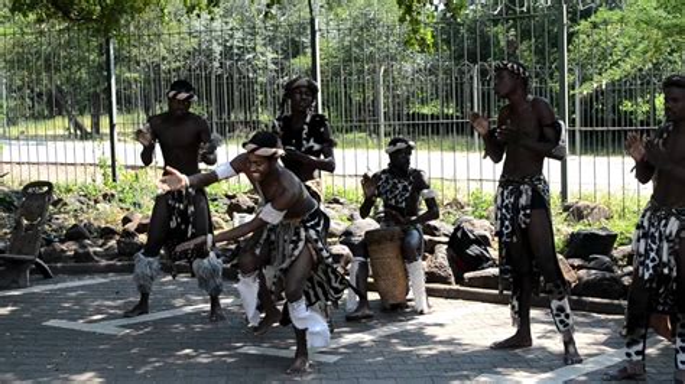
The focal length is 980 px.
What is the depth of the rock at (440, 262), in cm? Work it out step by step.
Endpoints: (439, 244), (447, 284)
Physical span ≈ 38.1 cm
Span in the image = sqrt((447 - 439)^2 + (284 - 244)^2) = 41 px
Distance from the camera = focal length * physical span / span in the image = 980 * 38.1 / 41 = 910.7 cm
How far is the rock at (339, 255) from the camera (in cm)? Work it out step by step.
Endpoints: (333, 244), (346, 266)
Physical span ≈ 24.1 cm
Span in the image = sqrt((346 - 333)^2 + (266 - 244)^2) = 26 px
Distance from the camera = focal length * physical span / span in the image = 980 * 24.1 / 26 = 908.4 cm
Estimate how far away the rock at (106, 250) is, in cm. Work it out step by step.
Endpoints: (92, 249), (117, 249)
Physical span ≈ 28.2 cm
Span in the image = 117 - 92 = 25 px
Distance from the camera = focal length * physical span / span in the image = 980 * 28.2 / 25 = 1105.4 cm
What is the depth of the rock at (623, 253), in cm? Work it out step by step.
Endpoints: (611, 254), (633, 254)
Physical span ≈ 21.2 cm
Span in the image = 633 - 611 = 22 px
Distance from the camera = focal length * physical span / span in the image = 980 * 21.2 / 22 = 944.4 cm
